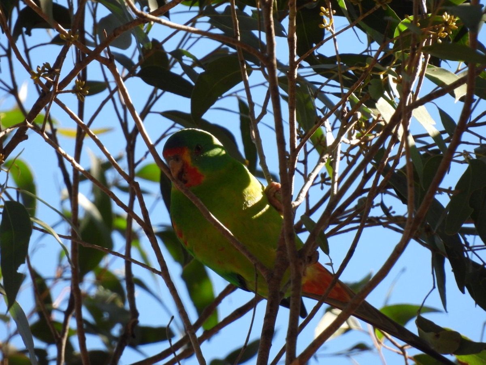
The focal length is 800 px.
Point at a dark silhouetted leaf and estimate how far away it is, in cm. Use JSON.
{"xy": [214, 84], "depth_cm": 44.0}
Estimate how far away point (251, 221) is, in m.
0.472
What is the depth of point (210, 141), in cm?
52.2
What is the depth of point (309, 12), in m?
0.454
